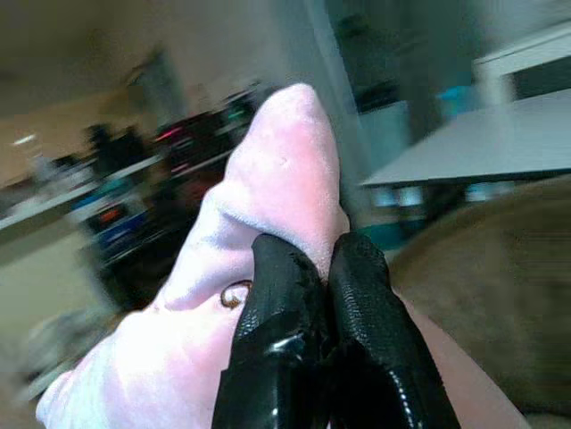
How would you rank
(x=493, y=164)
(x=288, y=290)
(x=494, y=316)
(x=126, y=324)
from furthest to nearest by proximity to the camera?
(x=493, y=164)
(x=494, y=316)
(x=126, y=324)
(x=288, y=290)

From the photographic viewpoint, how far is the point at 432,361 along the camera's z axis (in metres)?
0.060

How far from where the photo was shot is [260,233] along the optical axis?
9.6 centimetres

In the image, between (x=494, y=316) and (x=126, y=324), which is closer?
(x=126, y=324)

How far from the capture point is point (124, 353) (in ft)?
0.413

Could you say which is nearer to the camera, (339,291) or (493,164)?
(339,291)

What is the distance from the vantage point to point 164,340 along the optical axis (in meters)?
0.116

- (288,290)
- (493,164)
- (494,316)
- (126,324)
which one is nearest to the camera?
(288,290)

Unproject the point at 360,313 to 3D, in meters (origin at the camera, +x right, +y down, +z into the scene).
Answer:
(0.013, 0.018, 0.064)

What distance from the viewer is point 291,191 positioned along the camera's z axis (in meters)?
0.094

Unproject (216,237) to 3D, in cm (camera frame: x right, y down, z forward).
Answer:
(-2.1, 0.7, 10.8)

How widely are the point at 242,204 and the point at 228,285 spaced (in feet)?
0.091

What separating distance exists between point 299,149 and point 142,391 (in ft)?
0.298

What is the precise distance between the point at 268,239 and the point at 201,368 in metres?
0.045

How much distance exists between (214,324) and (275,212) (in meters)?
0.042

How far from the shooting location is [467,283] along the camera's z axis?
60.9cm

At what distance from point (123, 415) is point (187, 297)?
0.149ft

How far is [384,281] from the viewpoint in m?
0.072

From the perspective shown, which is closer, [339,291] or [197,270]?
[339,291]

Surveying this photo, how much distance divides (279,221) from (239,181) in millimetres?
22

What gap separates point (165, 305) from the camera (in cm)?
12.4

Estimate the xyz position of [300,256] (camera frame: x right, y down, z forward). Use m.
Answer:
(0.003, 0.010, 0.078)

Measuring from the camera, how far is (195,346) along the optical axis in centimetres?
10.8
